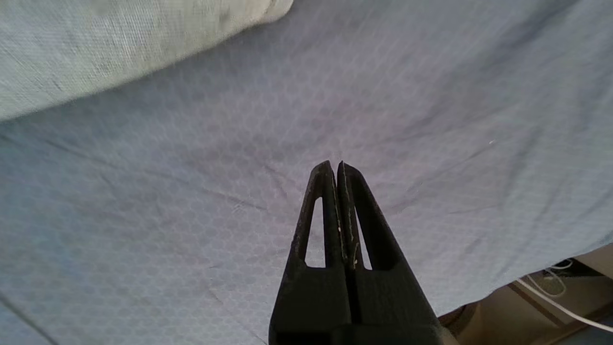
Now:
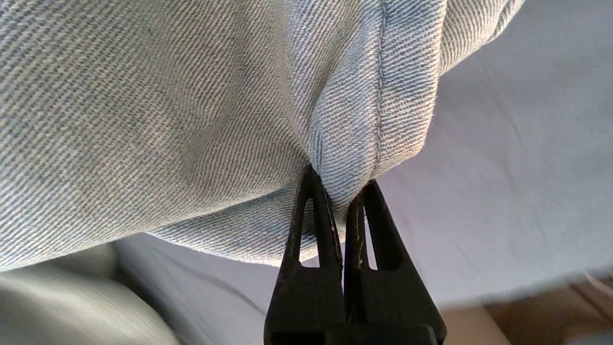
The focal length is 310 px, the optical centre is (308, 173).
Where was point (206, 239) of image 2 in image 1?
out of view
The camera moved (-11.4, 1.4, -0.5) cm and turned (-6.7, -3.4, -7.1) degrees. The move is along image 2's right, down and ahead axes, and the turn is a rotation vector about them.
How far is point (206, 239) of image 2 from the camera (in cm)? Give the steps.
In image 1: out of view, so can't triangulate
Depth by eye ≈ 12.9 cm
